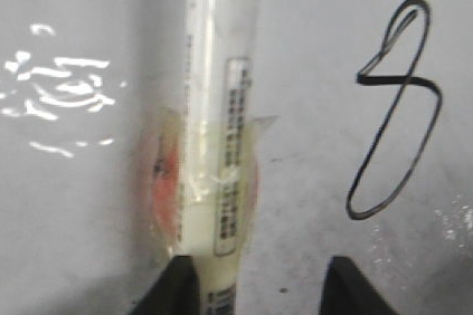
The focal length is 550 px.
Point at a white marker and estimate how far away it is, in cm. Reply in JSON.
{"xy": [215, 191], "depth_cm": 12.0}
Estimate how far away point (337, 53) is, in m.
0.169
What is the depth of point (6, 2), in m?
0.113
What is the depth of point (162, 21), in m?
0.133
